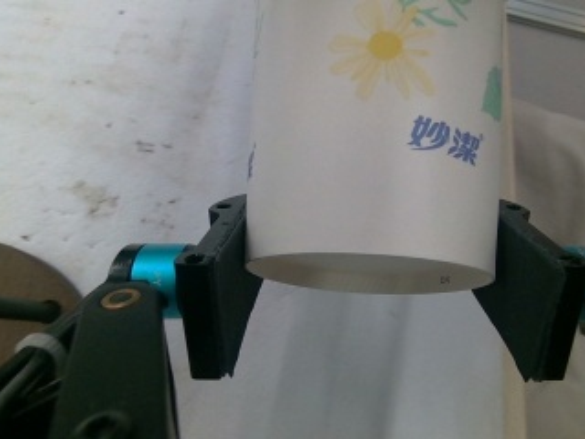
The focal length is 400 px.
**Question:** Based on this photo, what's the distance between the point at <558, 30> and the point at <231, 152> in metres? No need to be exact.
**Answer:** 1.36 metres

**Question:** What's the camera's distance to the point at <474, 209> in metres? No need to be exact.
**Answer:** 0.06 metres

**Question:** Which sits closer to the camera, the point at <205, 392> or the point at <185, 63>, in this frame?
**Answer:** the point at <205, 392>

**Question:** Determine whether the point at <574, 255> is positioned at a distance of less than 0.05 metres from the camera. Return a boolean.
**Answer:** false

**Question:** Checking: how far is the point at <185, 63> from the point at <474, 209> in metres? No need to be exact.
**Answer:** 0.18 metres

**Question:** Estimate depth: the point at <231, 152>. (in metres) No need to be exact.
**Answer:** 0.18 metres

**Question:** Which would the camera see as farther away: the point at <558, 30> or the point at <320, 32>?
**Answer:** the point at <558, 30>

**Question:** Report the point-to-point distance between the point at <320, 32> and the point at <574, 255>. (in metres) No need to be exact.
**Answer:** 0.06 metres

